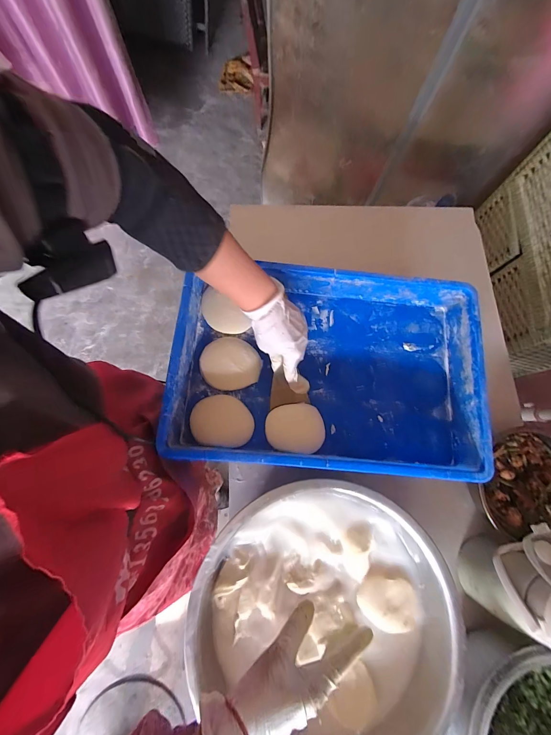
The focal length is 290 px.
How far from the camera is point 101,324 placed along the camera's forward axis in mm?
1388

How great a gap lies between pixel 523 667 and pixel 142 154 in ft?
2.455

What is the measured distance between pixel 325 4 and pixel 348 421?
3.316 ft

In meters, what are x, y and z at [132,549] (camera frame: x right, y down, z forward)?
(-0.169, 0.215, 0.341)

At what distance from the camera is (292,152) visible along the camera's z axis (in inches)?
43.98

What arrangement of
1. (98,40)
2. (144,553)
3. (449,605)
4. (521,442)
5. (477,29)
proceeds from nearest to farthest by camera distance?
1. (144,553)
2. (449,605)
3. (521,442)
4. (477,29)
5. (98,40)

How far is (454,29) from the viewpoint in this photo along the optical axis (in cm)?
72.4

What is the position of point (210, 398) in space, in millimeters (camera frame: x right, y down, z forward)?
(-104, 50, 456)

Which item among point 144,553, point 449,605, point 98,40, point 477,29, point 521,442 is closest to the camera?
point 144,553

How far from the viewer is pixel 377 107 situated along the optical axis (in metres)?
0.931

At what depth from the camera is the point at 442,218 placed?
70.6cm

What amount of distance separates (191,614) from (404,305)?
1.912 ft

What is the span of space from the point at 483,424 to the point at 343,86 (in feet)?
3.488

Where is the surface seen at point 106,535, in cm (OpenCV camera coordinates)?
(-13.8, 13.8, 23.6)

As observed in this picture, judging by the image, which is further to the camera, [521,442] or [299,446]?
[521,442]

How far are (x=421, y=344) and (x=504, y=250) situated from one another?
75.6cm

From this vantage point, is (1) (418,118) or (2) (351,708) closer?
(2) (351,708)

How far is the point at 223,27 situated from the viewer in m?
1.638

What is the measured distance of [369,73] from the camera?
84.7 cm

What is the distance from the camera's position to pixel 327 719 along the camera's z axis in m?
0.433

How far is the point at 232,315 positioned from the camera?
19.52 inches

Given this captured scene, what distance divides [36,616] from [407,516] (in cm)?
44.1
